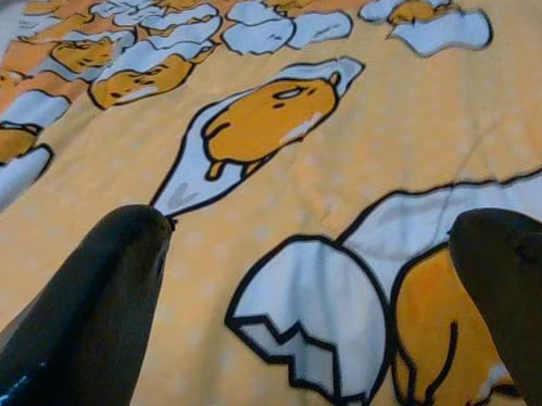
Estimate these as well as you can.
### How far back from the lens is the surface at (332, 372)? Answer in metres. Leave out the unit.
0.271

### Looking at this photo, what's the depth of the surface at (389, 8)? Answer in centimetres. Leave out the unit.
58.3

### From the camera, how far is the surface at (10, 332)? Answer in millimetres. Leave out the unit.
63

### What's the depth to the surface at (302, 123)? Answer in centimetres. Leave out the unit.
38.9

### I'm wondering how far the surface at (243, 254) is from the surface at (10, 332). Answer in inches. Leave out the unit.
9.2

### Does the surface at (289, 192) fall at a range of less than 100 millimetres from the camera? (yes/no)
no

